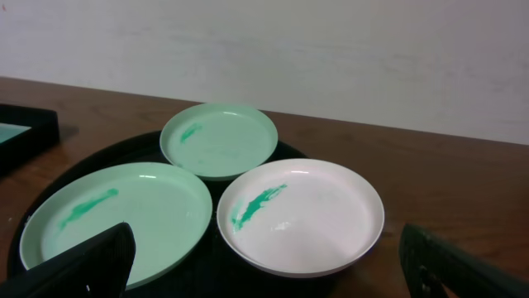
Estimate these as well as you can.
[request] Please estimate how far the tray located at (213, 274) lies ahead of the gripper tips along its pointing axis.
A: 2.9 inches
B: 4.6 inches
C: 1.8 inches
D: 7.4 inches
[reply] B
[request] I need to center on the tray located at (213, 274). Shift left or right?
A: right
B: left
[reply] B
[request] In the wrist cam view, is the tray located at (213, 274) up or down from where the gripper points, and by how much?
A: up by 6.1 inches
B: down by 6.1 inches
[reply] B
